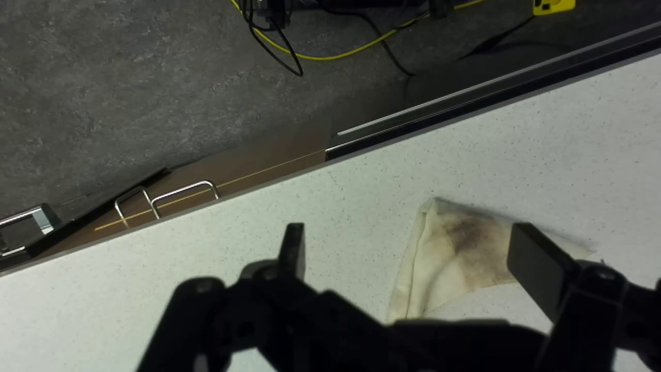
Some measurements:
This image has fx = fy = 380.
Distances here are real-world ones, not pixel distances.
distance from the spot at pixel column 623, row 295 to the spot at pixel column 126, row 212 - 83.7cm
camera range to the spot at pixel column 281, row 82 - 133.4cm
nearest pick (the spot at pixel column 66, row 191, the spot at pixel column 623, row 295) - the spot at pixel column 623, row 295
